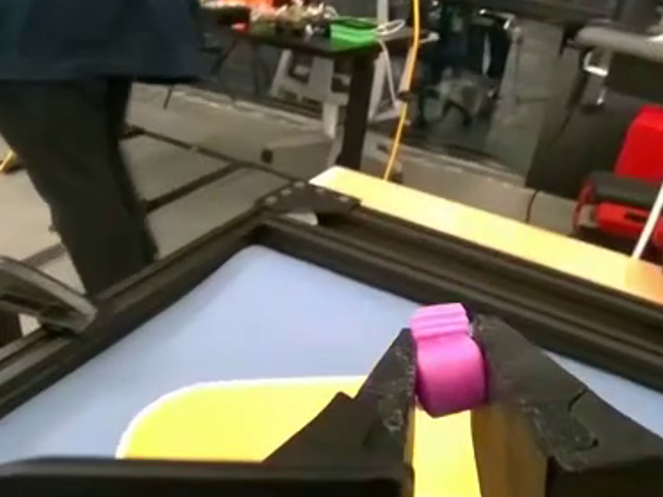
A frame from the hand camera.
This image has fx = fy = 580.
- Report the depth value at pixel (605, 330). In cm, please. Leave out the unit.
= 33.7
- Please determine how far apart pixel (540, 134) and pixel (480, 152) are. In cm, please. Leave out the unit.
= 33.1
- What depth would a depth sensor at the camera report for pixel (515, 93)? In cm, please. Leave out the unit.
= 338.7
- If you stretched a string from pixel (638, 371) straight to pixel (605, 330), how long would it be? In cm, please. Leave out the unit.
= 3.2
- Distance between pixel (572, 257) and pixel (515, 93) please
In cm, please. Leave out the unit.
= 322.2
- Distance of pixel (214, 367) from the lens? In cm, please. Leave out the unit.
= 29.3
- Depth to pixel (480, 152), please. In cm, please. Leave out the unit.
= 302.5
